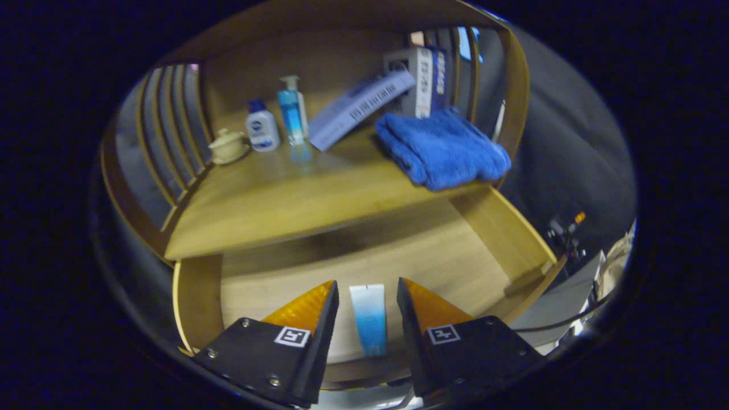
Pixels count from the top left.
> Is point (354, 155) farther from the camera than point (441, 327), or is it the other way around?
point (354, 155)
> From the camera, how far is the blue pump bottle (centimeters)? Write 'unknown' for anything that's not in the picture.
30.7cm
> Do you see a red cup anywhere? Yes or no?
no
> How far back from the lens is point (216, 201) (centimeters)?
21.6cm
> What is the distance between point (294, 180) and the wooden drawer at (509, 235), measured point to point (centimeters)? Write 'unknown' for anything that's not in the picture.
34.2cm
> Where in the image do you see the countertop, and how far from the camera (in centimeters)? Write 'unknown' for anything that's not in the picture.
(273, 205), 20.8cm
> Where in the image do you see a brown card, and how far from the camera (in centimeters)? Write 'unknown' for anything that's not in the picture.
unknown
